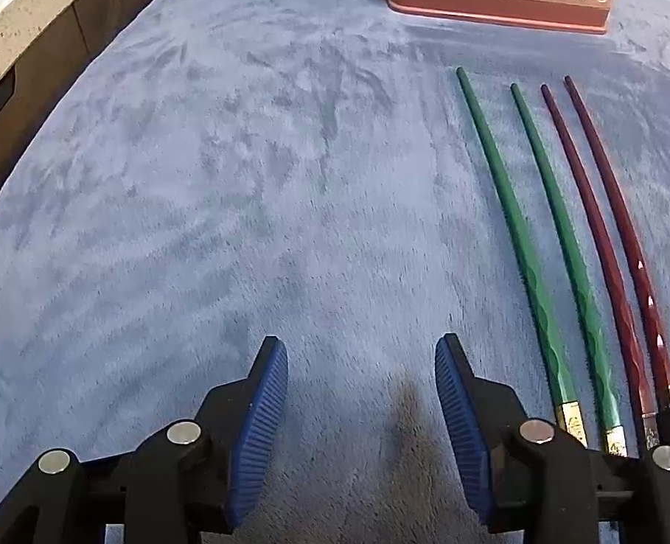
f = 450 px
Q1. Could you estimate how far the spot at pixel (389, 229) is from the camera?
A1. ~0.190 meters.

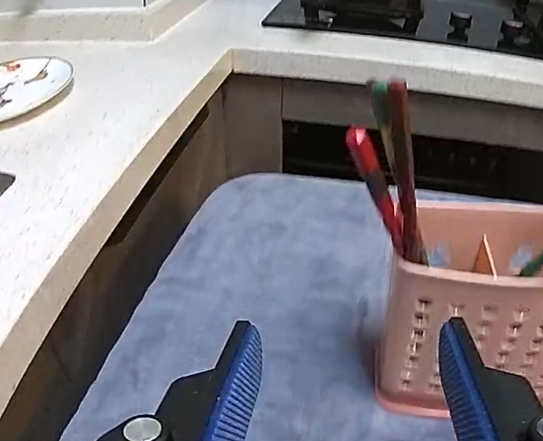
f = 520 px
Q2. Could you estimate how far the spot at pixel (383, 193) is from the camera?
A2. ~0.223 meters.

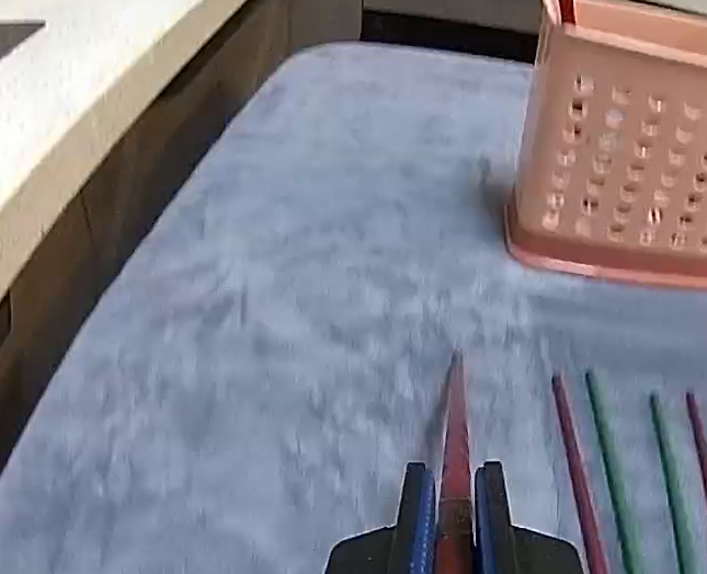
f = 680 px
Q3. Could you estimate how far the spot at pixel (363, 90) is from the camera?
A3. ~0.528 meters.

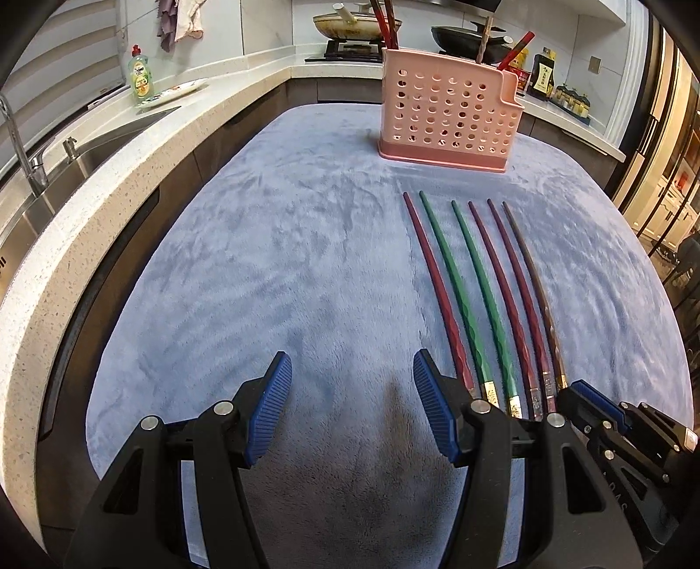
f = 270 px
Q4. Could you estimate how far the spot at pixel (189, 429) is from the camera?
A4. ~0.067 meters.

